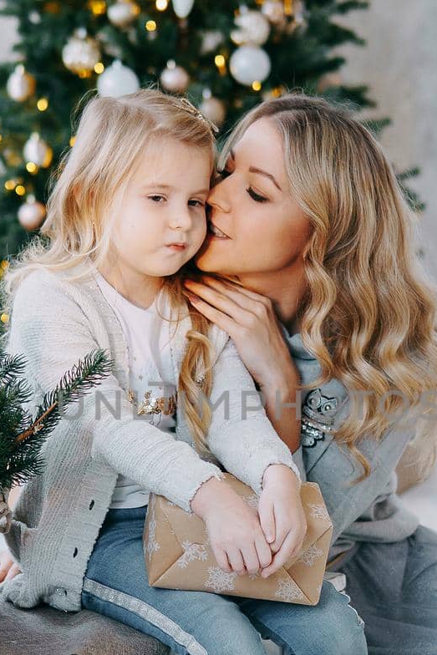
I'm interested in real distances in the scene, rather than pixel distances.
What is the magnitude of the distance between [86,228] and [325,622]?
630 mm

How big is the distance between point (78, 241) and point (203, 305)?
0.20 meters

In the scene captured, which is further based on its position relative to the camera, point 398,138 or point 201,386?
point 398,138

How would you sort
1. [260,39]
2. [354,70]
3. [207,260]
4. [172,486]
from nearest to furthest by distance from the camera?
1. [172,486]
2. [207,260]
3. [260,39]
4. [354,70]

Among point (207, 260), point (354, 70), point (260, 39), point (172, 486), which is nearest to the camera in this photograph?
point (172, 486)

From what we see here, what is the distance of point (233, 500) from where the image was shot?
4.68 ft

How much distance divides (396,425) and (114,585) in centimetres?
53

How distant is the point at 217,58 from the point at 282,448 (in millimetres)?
1851

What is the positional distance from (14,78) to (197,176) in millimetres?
1674

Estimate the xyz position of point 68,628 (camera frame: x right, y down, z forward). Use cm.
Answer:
(-18, 36, 146)

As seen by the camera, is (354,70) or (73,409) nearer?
(73,409)

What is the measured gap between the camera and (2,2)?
15.0 ft

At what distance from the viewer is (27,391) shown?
1.46 m

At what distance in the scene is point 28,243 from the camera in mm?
3110

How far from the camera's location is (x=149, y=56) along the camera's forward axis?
3245 millimetres

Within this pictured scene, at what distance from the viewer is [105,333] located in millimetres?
1626

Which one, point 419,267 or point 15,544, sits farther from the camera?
point 419,267

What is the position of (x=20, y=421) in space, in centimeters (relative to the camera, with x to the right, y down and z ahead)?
(-23, 11, 142)

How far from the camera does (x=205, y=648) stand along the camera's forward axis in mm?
1404

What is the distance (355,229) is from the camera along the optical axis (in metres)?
1.83

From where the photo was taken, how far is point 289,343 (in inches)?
73.8

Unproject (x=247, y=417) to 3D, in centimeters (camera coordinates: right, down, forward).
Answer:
(4, 12, 163)

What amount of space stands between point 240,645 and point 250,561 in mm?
96
